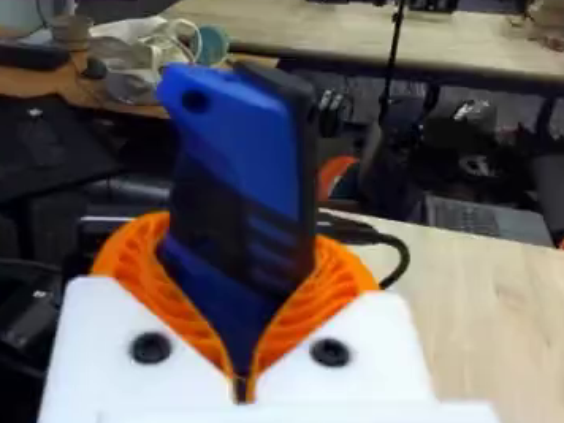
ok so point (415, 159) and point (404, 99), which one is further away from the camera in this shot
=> point (404, 99)
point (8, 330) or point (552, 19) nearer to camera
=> point (8, 330)
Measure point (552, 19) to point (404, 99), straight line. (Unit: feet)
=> around 3.2 feet
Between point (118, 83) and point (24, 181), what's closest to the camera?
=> point (24, 181)
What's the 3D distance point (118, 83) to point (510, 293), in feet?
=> around 3.3 feet
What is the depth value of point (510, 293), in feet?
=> around 2.4 feet
